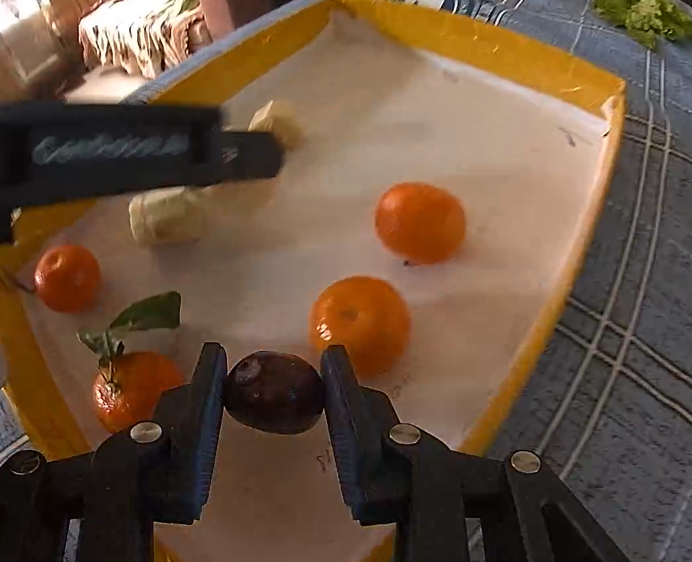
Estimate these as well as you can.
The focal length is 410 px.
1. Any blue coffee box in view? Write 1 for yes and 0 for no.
0
2. What's the z-distance of the dark red plum-like fruit from the camera? Roughly is fine.
11 cm, roughly.
3. Tell me the distance from the camera to point <207, 33>. Roughly is fine.
Maybe 124 cm.
